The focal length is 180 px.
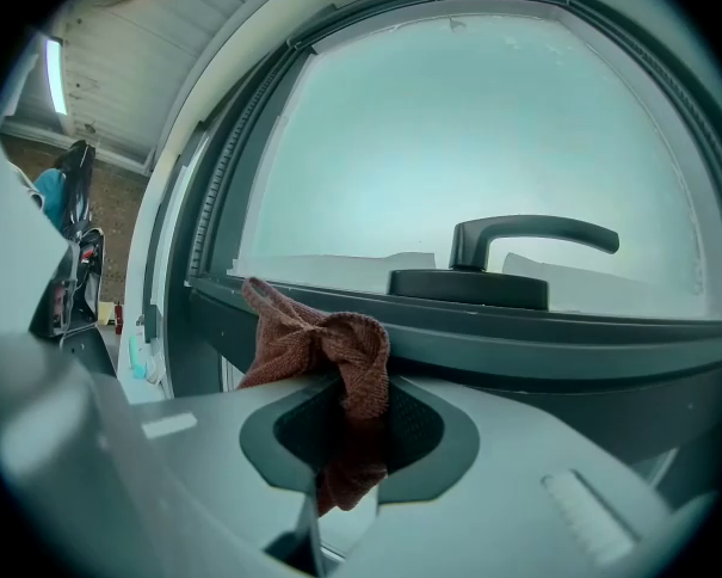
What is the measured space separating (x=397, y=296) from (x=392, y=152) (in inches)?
7.17

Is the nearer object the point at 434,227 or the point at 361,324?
the point at 361,324

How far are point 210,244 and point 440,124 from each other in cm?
40.4

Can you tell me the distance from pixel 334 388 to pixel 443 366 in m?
0.054

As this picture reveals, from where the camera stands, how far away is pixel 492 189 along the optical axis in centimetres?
13.5

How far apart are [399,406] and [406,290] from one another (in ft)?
0.247

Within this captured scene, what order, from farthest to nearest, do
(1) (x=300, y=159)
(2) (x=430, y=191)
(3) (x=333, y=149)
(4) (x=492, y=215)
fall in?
(1) (x=300, y=159) → (3) (x=333, y=149) → (2) (x=430, y=191) → (4) (x=492, y=215)

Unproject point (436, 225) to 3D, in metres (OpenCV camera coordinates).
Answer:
(0.072, -0.061, 0.158)

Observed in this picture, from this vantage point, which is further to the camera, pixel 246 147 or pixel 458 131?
pixel 246 147

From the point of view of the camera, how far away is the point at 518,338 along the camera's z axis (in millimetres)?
74

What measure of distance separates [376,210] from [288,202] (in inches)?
6.39

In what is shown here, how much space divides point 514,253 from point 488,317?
85 mm

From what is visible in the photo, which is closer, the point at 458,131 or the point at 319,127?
the point at 458,131

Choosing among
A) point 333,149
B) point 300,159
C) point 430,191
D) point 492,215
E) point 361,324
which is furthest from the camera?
point 300,159

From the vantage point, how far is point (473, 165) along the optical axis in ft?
0.468

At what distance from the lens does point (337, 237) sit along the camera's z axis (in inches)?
8.23

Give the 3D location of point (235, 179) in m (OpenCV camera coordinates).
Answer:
(-0.248, -0.212, 0.279)

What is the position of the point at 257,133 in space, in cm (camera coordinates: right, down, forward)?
(-22.9, -33.7, 28.4)

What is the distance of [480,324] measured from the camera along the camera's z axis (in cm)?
8.6

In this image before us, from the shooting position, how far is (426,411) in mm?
64

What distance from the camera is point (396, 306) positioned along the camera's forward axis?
0.363 ft

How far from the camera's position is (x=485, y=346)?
0.225ft

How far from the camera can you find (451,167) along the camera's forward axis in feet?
0.501
